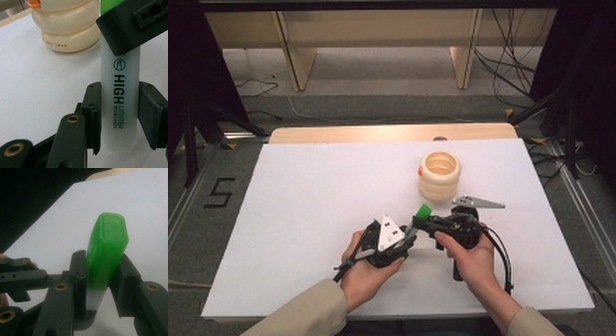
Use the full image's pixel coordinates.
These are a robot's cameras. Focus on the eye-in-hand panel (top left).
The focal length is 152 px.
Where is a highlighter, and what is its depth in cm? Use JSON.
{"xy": [120, 105], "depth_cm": 9.2}
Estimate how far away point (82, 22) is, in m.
0.20
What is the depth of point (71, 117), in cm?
7.1
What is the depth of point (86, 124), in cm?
7.4
